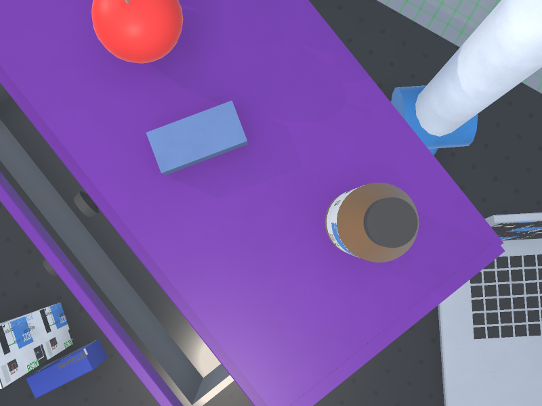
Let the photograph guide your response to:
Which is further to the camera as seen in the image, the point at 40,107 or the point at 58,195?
the point at 58,195

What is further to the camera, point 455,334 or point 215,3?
point 455,334

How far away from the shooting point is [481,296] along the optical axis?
795mm

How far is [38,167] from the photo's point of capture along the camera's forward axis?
2.608 feet

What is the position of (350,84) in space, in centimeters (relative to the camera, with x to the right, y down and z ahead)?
(6.6, -9.8, 47.8)

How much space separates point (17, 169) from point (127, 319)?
0.760 ft

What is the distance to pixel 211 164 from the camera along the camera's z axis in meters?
0.475

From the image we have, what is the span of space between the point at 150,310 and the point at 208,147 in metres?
0.401

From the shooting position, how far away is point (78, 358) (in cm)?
73.4

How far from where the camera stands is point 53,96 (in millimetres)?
476

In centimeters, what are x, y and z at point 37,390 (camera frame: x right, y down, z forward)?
(-29.7, 23.8, 73.2)

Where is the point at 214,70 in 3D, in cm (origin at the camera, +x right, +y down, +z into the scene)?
(-4.7, -11.0, 47.7)

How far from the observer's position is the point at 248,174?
1.558 ft

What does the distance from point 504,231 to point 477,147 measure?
17.9 centimetres

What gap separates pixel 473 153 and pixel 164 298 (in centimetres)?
47.6

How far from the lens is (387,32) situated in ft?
2.686

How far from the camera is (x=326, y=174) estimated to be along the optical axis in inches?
18.71

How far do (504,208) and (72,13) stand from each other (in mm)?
618

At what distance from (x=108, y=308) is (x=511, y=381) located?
0.549m

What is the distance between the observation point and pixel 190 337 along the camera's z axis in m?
0.789
